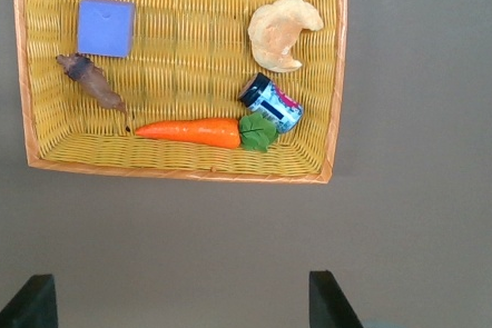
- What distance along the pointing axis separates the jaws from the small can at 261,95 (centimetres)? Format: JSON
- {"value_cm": 39.7}
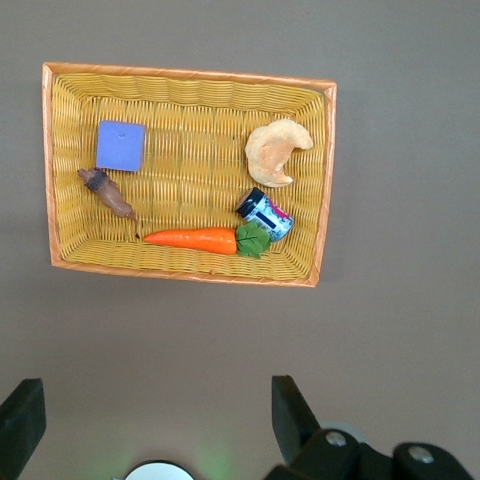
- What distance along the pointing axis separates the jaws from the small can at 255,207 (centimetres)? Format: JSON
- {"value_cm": 40.4}
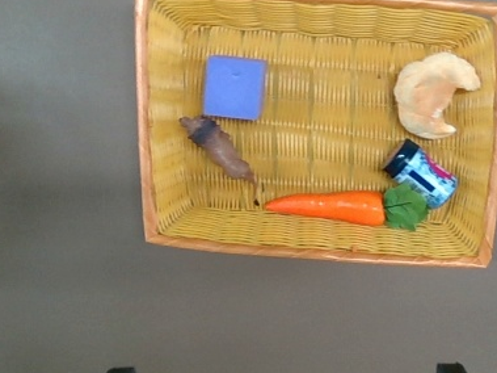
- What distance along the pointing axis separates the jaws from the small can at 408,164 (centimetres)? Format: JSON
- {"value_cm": 41.3}
